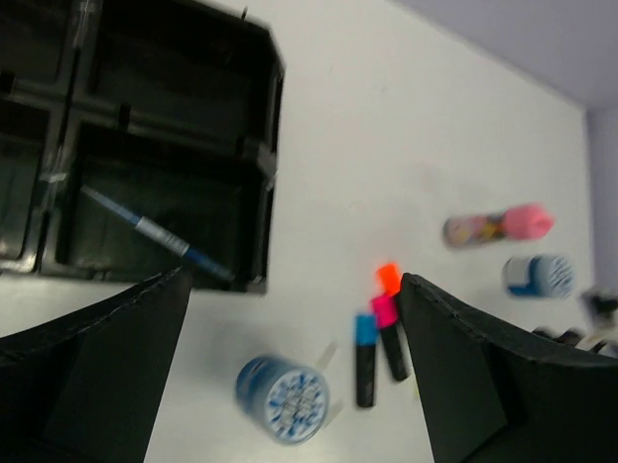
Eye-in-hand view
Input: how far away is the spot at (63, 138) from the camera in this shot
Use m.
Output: Around 0.260 meters.
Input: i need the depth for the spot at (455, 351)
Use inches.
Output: Around 3.6 inches.
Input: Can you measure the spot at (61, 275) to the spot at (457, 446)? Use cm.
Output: Around 25.3 centimeters.
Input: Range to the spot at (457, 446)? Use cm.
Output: Around 9.1 centimeters.
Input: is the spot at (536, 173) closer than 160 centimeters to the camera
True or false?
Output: True.
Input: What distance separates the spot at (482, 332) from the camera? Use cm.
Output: Around 8.6 centimeters.
